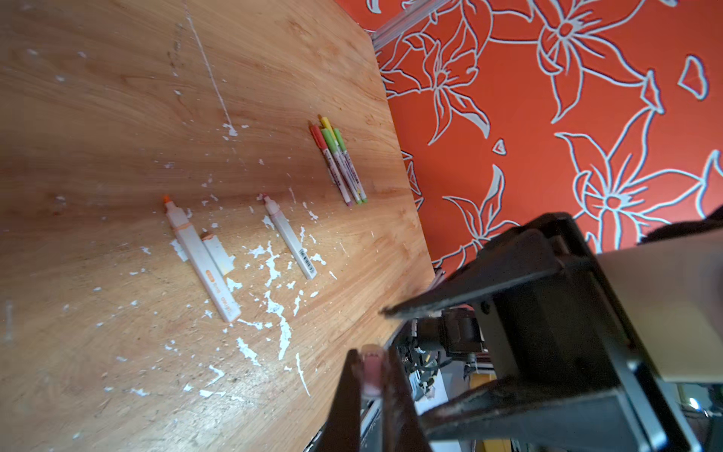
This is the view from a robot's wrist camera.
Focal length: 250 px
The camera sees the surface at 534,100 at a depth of 65.9 cm.
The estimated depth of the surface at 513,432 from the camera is 9.6 cm.
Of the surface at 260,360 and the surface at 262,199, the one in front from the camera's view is the surface at 260,360.
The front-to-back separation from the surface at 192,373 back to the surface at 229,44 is 10.9 cm.
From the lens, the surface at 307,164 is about 39.5 cm away.
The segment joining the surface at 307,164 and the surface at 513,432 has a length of 36.7 cm.
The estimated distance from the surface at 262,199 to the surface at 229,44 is 19.0 cm.
